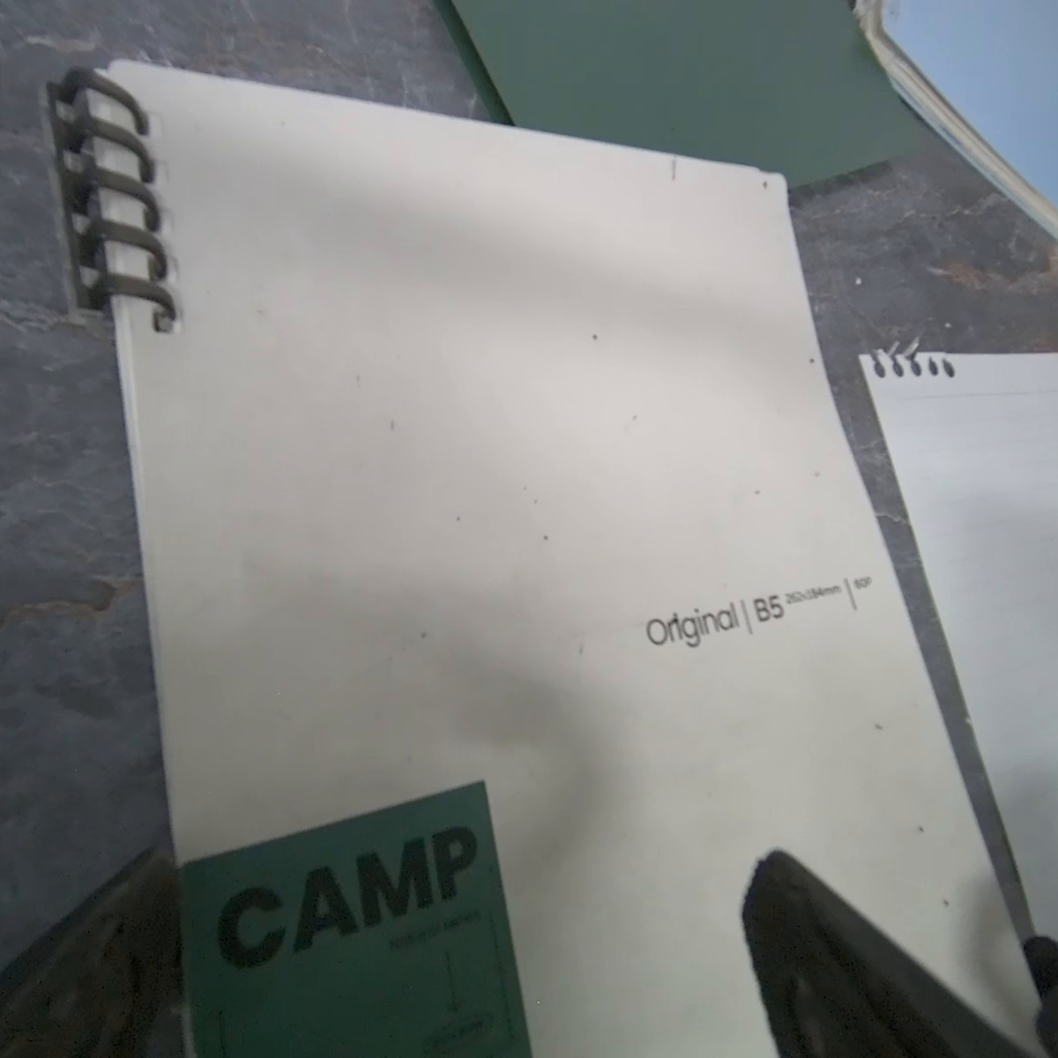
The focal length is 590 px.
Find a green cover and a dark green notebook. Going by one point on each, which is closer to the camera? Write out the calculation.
Green cover: at (346, 923), depth: about 10.4 cm
Dark green notebook: at (751, 82), depth: about 20.7 cm
Compare the depths: 10.4 < 20.7
Closer to the camera: green cover
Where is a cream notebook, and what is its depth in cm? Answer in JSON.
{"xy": [528, 614], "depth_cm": 13.0}
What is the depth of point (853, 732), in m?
0.158
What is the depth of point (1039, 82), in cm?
28.1
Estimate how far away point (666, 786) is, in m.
0.133
